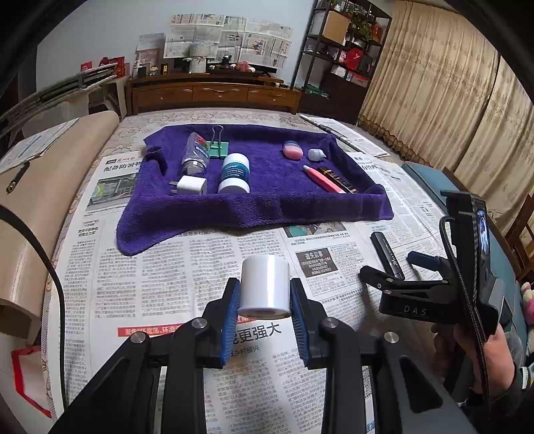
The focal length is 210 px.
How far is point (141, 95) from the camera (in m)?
1.357
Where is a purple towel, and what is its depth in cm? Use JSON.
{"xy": [282, 196], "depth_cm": 21.6}
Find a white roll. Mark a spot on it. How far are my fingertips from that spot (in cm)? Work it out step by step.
Where the fingertips would meet: at (263, 286), depth ≈ 13.1 cm
White roll: at (264, 299), depth ≈ 9.8 cm
Forward = object depth - fingertip depth = 9.8 - 13.1 = -3.3 cm
Right of the fingertips ≈ 0.1 cm
Down from the fingertips ≈ -0.2 cm
Distance = √(forward² + right² + down²) = √((-3.3)² + 0.1² + (-0.2)²) = 3.3 cm
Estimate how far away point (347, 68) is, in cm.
178.3
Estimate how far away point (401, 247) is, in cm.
26.0
